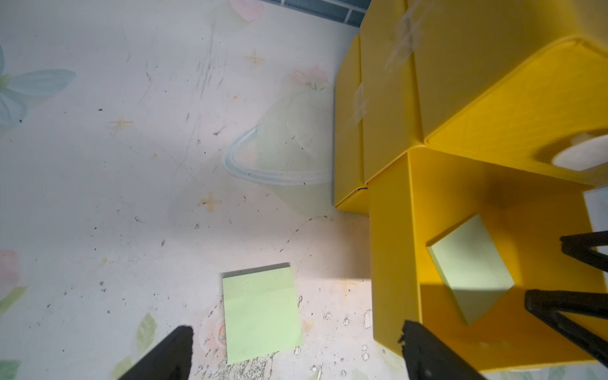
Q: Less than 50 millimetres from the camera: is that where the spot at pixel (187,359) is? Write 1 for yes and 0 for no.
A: 0
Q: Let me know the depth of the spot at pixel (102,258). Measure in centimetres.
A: Somewhere near 20.7 centimetres.
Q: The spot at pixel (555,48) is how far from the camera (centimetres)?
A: About 9.2 centimetres.
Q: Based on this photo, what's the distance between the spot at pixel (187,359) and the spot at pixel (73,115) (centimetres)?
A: About 30.2 centimetres, straight-line.
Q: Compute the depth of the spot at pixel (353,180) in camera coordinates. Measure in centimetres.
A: Estimated at 23.9 centimetres.
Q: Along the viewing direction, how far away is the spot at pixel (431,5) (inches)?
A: It's about 6.4 inches away.
